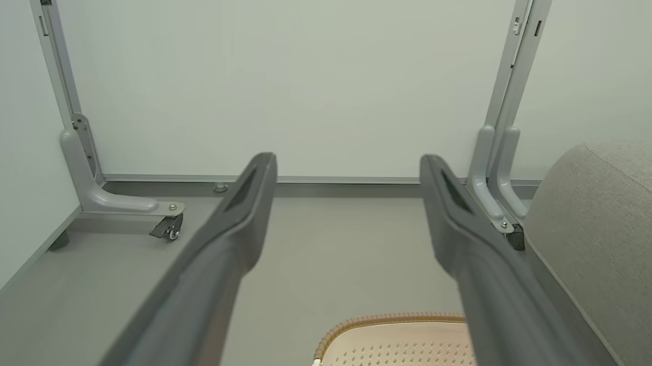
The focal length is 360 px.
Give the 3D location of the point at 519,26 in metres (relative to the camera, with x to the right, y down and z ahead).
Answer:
(0.436, -0.350, 0.758)

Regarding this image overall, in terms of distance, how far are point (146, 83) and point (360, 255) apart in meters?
0.605

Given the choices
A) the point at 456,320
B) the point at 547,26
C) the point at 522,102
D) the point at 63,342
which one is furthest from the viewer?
the point at 522,102

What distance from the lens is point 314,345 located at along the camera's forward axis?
643 mm

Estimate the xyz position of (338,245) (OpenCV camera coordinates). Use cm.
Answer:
(3.2, 14.1, 84.3)

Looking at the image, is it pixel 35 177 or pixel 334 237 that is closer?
pixel 35 177

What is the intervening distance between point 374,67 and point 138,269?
0.660m

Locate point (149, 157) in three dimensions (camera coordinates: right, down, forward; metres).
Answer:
(-0.426, -0.062, 0.878)

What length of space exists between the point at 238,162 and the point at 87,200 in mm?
325

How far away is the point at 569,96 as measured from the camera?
0.852 metres

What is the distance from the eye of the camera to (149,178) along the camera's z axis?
35.84 inches

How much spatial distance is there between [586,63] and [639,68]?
15.2cm

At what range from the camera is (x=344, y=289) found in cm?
74.2

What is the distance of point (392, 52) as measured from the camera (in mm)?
775

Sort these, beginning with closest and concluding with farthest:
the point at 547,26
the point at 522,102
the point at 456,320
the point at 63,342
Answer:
1. the point at 456,320
2. the point at 63,342
3. the point at 547,26
4. the point at 522,102

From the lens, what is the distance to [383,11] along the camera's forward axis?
0.726 meters

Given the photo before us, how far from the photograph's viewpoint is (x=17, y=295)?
69.5cm

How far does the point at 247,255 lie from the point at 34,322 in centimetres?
78.4

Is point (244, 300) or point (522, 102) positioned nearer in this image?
point (244, 300)

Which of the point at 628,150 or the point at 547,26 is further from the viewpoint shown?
the point at 547,26

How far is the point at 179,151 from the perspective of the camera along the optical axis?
87.6 cm

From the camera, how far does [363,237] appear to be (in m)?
0.867

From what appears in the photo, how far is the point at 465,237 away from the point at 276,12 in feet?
2.447
